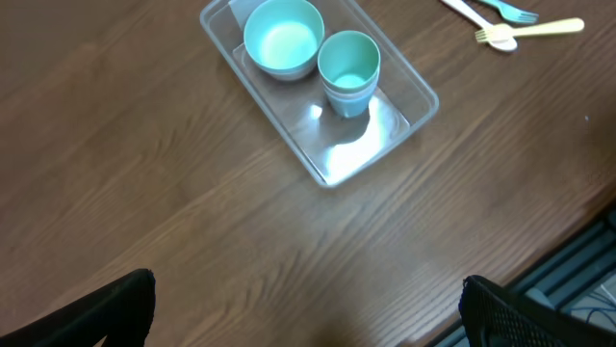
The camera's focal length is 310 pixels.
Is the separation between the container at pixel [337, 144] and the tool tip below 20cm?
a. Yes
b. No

b

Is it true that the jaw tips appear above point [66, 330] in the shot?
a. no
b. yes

b

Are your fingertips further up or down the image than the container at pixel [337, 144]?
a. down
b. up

a

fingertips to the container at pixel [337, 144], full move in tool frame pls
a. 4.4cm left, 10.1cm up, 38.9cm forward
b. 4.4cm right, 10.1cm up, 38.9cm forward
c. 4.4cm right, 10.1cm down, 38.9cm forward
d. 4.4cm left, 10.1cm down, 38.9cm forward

c

